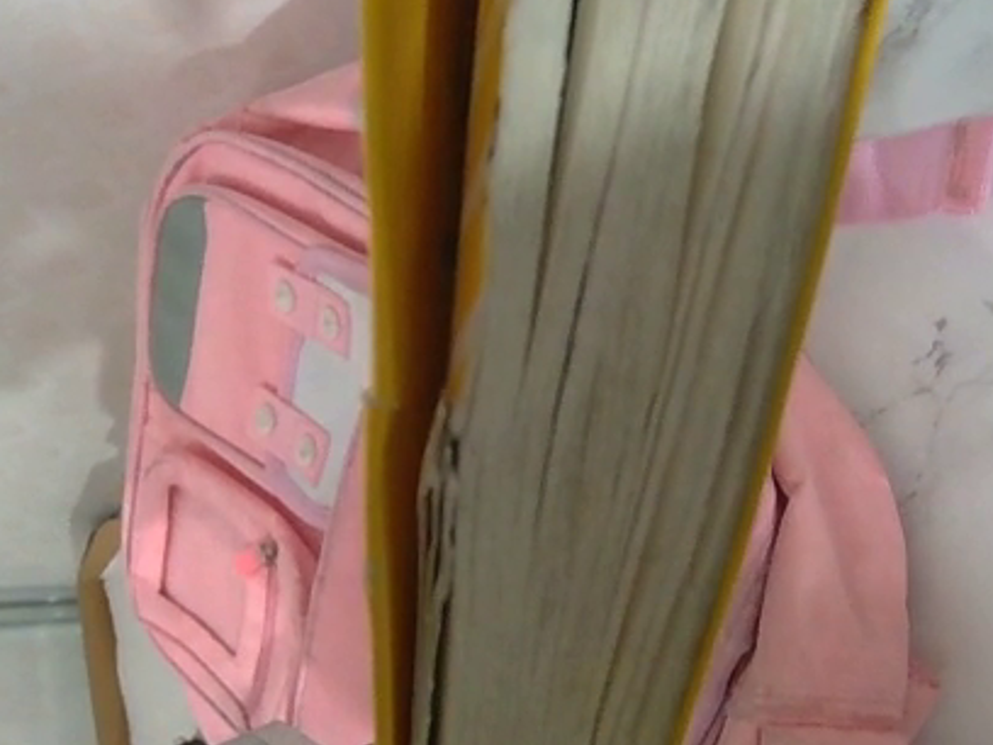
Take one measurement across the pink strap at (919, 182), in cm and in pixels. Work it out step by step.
Actual size: about 2.6 cm
Endpoints: (915, 131), (922, 216)
Size in pixels = sqrt((922 - 915)^2 + (216 - 131)^2) = 85 px
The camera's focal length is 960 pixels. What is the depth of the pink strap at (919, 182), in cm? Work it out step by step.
Depth = focal length * actual size / size in pixels = 960 * 2.6 / 85 = 29.4 cm
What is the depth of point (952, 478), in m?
0.28
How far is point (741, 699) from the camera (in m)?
0.27
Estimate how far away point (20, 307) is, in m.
0.63
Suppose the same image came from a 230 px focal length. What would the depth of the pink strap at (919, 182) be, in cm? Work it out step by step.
Depth = focal length * actual size / size in pixels = 230 * 2.6 / 85 = 7.0 cm
